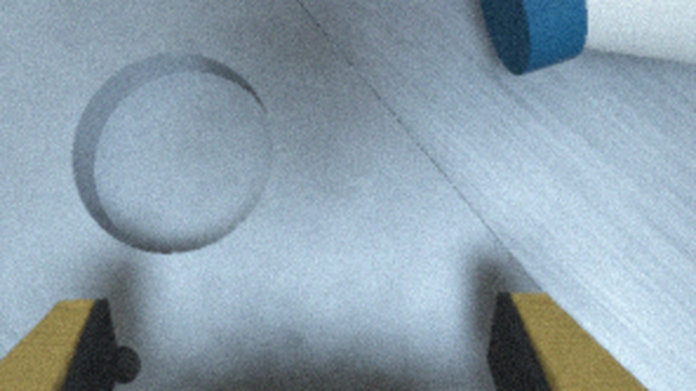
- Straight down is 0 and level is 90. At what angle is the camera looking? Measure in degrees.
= 8
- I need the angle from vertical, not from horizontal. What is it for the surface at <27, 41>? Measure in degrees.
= 90
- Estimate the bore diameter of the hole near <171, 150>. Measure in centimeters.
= 5.2
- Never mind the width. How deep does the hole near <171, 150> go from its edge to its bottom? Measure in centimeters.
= 1.5
